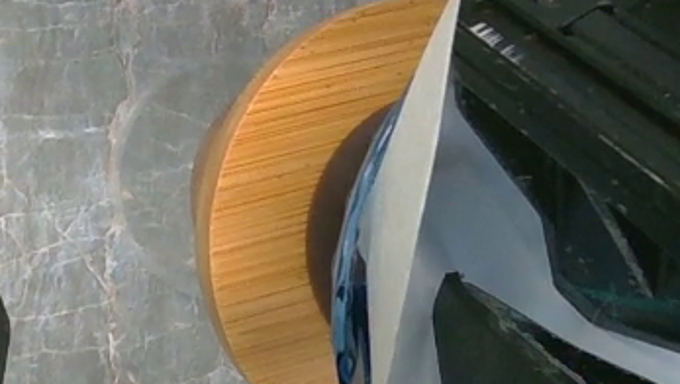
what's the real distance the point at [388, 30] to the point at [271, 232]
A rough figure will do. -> The distance is about 5 centimeters.
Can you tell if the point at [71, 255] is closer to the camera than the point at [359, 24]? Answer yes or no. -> no
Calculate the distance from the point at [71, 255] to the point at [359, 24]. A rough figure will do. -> About 16 centimeters.
